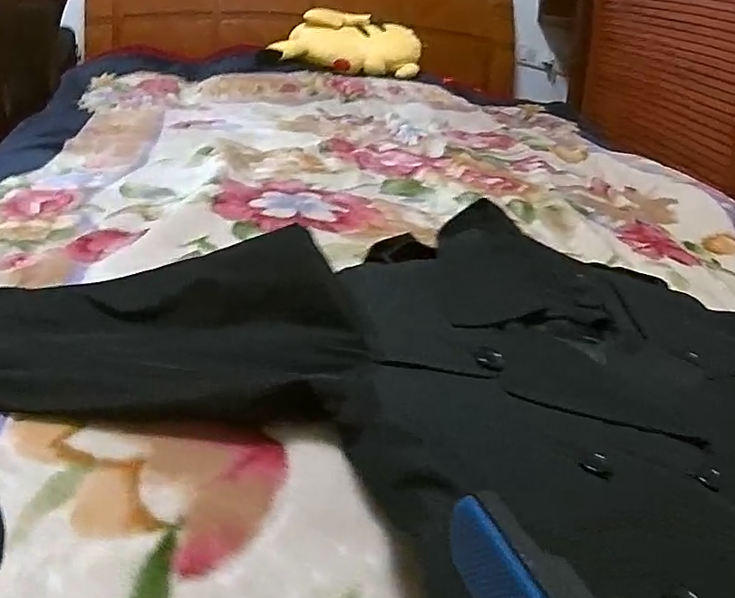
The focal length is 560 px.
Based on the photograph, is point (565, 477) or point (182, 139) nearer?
point (565, 477)

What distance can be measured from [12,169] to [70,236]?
329 mm

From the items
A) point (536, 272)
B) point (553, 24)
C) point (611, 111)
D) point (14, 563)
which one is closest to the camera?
point (14, 563)

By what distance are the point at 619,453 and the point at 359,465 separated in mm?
176

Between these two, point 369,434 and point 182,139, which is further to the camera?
point 182,139

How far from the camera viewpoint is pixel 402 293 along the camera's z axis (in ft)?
1.420

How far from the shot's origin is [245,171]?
73.0cm

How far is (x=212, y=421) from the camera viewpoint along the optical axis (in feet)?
0.992

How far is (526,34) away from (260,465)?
2059 millimetres

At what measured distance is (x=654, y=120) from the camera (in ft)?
4.344

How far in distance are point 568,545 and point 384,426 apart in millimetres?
115

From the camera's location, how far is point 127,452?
0.881 ft

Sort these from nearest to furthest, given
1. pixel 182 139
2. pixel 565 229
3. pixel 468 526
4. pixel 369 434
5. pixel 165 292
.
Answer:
pixel 468 526 → pixel 369 434 → pixel 165 292 → pixel 565 229 → pixel 182 139

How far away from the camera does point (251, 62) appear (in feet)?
4.686

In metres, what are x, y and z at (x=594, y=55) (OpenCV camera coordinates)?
(0.744, -0.745, 1.540)

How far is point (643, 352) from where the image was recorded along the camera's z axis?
44.3cm

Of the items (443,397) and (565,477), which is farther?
(443,397)

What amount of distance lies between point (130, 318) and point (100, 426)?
106 millimetres

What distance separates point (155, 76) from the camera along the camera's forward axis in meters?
1.344

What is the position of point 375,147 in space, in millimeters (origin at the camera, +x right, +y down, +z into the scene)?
(23, -272, 995)

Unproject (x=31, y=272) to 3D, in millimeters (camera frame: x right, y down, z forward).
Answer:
(-287, -27, 422)

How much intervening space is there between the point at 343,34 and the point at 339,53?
0.079 meters

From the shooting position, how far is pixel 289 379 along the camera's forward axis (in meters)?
0.292
